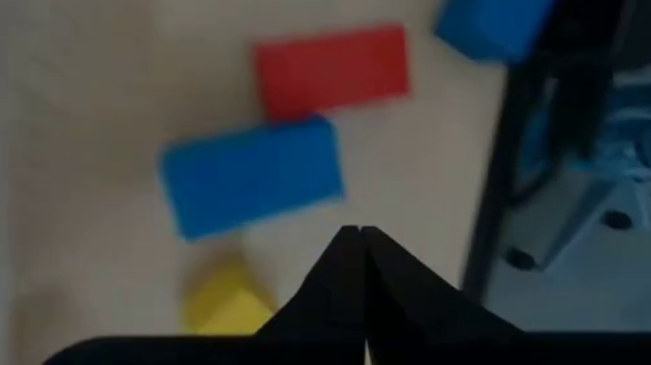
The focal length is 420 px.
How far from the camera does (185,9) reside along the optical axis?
0.156m

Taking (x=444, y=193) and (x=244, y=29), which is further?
(x=444, y=193)

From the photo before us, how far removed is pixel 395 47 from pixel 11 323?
190 mm

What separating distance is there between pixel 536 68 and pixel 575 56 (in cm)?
2.2

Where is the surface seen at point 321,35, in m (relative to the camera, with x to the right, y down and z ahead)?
(-0.002, -0.061, 0.175)

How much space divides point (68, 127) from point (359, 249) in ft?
0.408

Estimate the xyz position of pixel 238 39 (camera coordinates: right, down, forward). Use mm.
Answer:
(-35, -56, 165)

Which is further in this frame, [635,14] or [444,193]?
[444,193]

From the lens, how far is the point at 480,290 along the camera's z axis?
0.788 ft

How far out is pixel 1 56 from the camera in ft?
0.461

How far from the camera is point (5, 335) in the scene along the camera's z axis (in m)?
0.162

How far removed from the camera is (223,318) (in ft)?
0.551

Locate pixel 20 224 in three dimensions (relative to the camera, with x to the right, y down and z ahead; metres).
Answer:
(-0.113, 0.016, 0.155)

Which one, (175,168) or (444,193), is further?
(444,193)

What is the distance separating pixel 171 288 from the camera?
17.9cm

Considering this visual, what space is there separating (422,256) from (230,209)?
0.113 metres

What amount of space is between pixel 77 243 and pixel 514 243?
0.218 metres

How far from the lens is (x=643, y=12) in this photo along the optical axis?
165 millimetres

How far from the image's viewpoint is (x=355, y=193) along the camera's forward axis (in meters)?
0.198

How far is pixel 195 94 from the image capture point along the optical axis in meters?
0.164

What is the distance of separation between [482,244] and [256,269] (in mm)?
124
